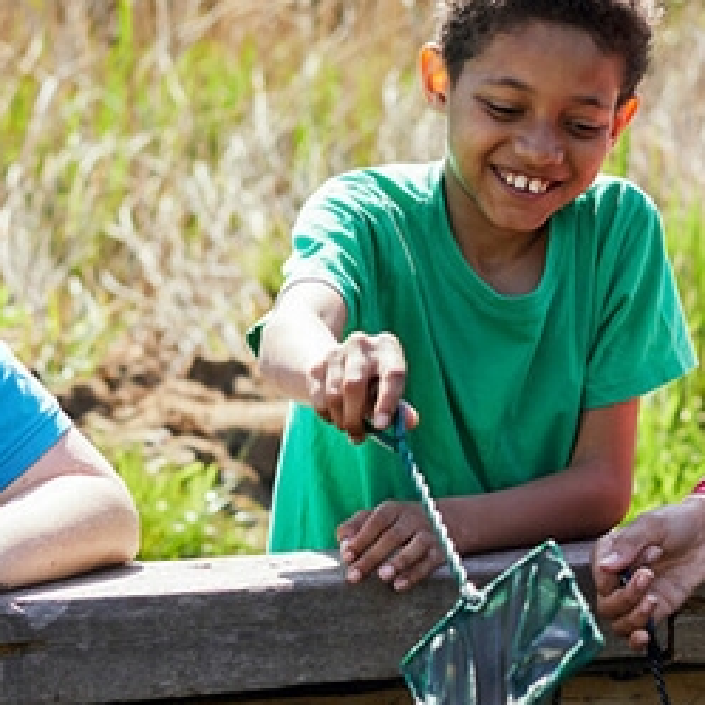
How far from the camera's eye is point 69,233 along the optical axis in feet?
18.2

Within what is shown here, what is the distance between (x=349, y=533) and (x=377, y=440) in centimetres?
26

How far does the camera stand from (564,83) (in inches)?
115

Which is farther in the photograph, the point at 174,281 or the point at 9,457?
the point at 174,281

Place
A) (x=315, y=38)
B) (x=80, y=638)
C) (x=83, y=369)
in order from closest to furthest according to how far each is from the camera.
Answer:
(x=80, y=638), (x=83, y=369), (x=315, y=38)

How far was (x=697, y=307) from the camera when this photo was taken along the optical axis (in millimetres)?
4792

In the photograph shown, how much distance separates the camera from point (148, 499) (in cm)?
408

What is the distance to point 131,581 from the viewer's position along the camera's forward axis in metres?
2.77

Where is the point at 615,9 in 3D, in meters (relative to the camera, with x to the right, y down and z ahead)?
(0.33, -0.43, 2.96)

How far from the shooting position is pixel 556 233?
309 centimetres

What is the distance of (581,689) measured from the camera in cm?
296

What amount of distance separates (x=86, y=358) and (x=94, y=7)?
2.01 meters

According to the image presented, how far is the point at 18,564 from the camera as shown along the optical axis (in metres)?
2.70

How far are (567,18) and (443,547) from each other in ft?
2.27

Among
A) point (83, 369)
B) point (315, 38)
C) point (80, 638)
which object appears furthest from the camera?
point (315, 38)

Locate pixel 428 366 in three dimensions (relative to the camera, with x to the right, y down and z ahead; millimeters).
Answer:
(99, 18, 3058)

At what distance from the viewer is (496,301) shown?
3.04 meters

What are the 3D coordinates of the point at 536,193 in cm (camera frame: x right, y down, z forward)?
(23, -20, 293)

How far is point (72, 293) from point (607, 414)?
2494 millimetres

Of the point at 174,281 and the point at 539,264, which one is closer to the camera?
the point at 539,264

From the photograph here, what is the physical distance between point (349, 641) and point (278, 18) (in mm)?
4523

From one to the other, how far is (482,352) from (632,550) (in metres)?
0.42
